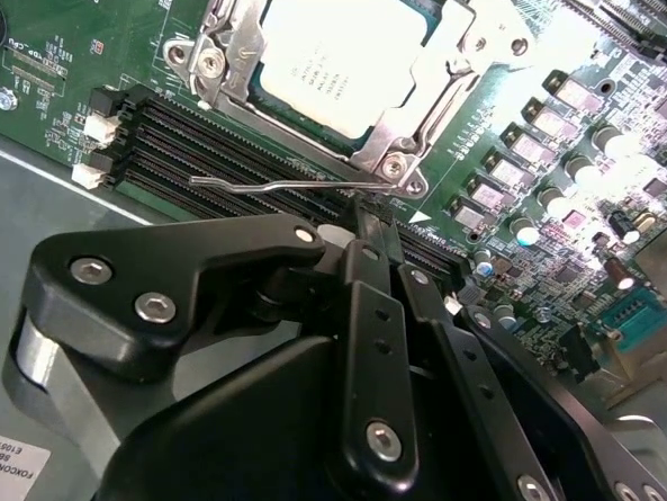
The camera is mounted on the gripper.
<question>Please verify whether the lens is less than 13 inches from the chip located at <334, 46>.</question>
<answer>yes</answer>
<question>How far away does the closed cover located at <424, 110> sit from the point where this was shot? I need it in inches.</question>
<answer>5.7</answer>
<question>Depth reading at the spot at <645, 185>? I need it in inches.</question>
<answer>6.2</answer>
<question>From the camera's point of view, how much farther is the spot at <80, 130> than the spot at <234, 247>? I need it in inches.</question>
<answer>2.8</answer>
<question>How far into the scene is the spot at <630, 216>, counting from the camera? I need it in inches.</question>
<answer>6.5</answer>
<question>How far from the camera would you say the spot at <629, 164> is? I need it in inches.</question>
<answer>6.1</answer>
